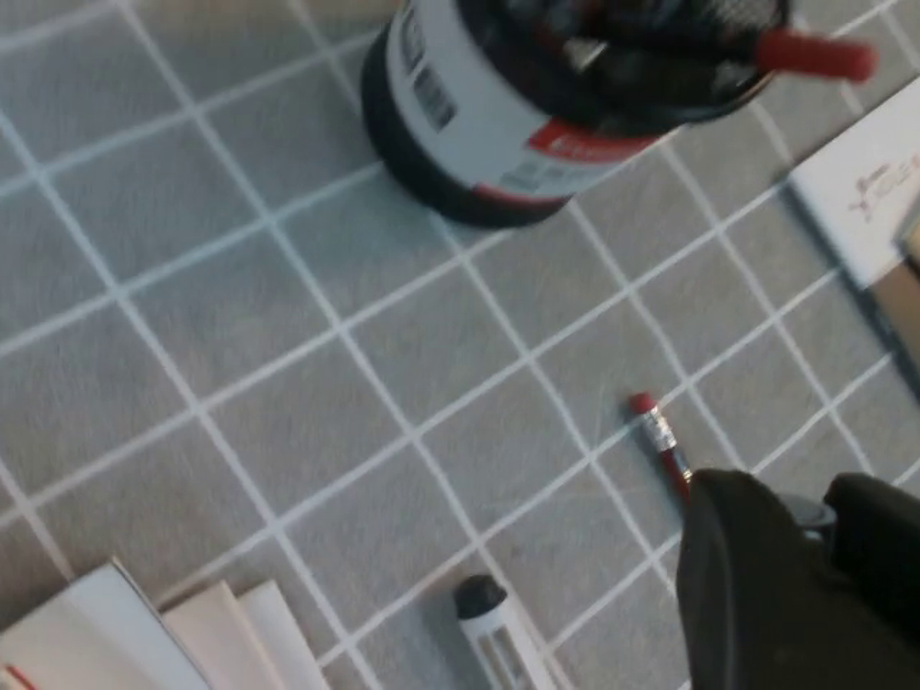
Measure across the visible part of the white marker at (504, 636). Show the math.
Actual span ≈ 1.6 cm
Edge pixels: (474, 652), (525, 626)
Apparent span = √((525 - 474)² + (652 - 626)²) = 57 px
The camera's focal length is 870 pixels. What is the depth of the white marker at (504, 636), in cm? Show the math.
Distance from the camera = focal length · actual span / apparent span = 870 · 1.6 / 57 = 24.4 cm
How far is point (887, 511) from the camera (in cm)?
10.0
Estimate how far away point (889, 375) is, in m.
0.329
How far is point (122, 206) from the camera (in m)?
0.241
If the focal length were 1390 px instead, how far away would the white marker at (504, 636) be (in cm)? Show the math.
Distance from the camera = focal length · actual span / apparent span = 1390 · 1.6 / 57 = 39.0 cm
